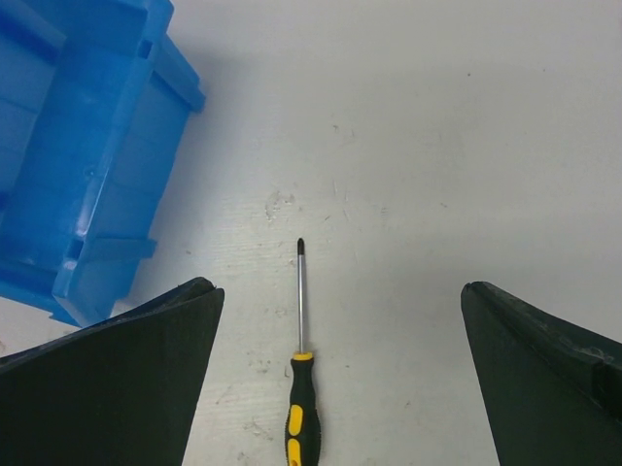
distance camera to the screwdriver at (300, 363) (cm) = 36
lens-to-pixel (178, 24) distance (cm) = 39
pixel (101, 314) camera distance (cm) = 34
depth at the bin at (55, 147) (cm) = 39
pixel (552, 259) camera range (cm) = 36
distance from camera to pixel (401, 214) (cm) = 38
